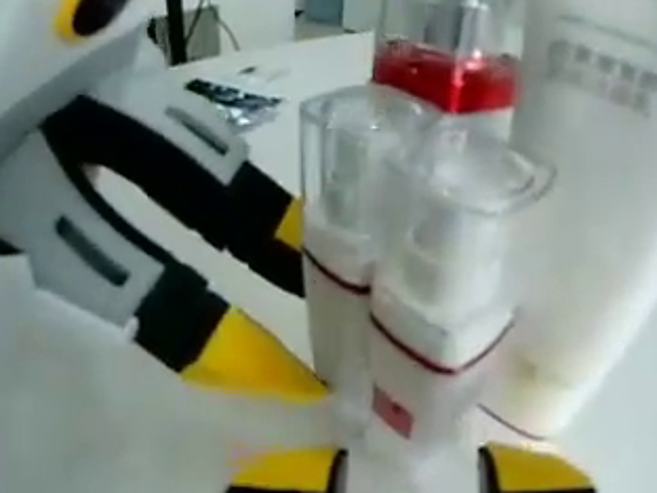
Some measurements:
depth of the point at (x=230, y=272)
Somewhere near 23.8 cm.
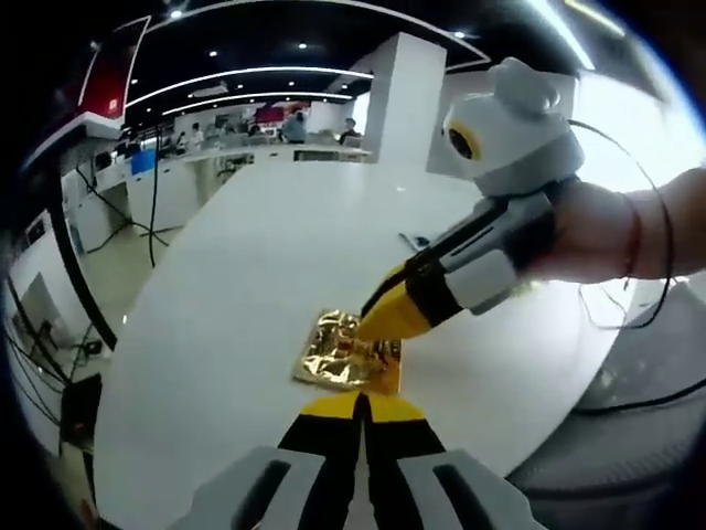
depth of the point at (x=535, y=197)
Somewhere near 8.5 cm.
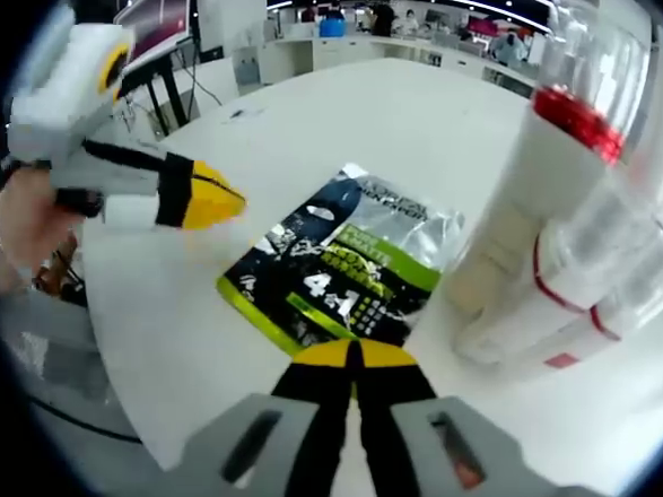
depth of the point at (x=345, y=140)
Somewhere near 26.2 cm.
